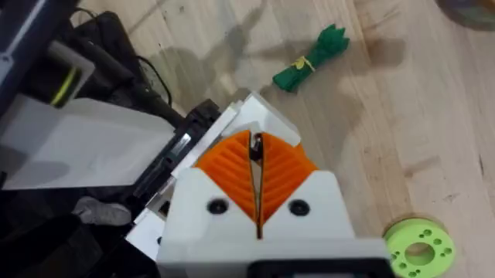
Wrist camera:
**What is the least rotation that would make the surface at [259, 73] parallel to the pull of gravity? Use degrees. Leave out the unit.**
90

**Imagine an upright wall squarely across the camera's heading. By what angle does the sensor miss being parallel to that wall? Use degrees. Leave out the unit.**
71

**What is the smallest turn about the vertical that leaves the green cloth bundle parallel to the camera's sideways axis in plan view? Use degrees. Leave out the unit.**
44

